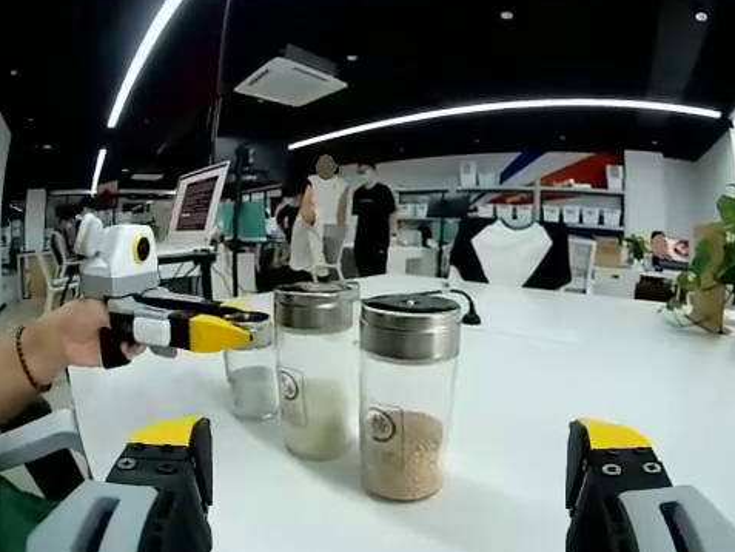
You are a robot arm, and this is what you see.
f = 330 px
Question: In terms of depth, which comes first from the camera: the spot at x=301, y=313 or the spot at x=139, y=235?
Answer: spot at x=301, y=313

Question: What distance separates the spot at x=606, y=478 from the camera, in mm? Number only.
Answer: 57

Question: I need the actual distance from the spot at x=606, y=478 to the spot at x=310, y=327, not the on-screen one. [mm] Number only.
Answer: 167

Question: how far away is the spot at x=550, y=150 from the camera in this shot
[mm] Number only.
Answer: 4212

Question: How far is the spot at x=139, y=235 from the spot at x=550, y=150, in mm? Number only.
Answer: 5358

